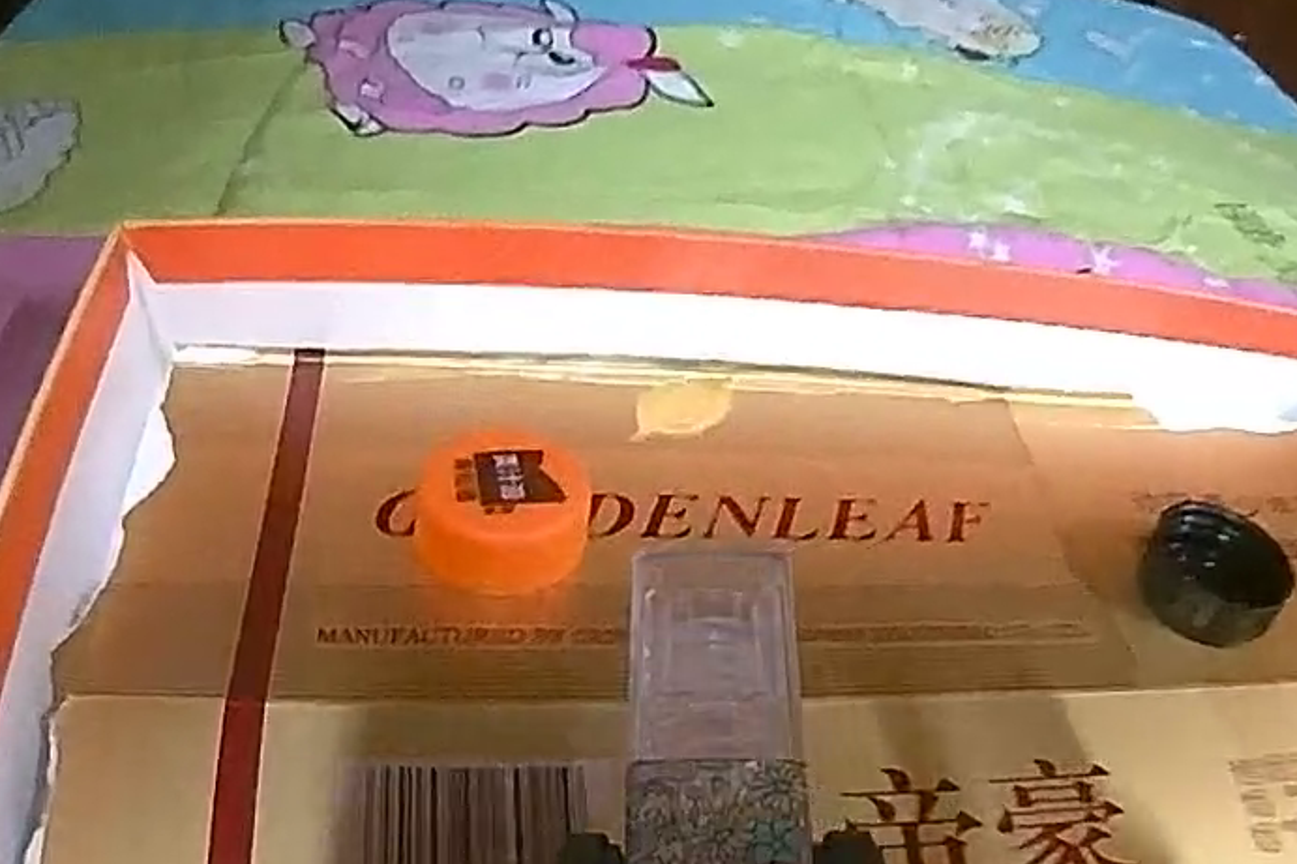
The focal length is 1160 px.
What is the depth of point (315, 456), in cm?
20.4
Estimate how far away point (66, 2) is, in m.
0.332
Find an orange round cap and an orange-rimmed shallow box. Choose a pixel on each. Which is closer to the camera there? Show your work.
Orange round cap: pixel (501, 506), depth ~ 18.5 cm
Orange-rimmed shallow box: pixel (240, 778), depth ~ 15.6 cm
Comparison: 15.6 < 18.5
Closer: orange-rimmed shallow box
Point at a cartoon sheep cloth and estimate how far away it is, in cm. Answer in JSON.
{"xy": [396, 59], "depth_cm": 32.0}
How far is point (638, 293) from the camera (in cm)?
22.2
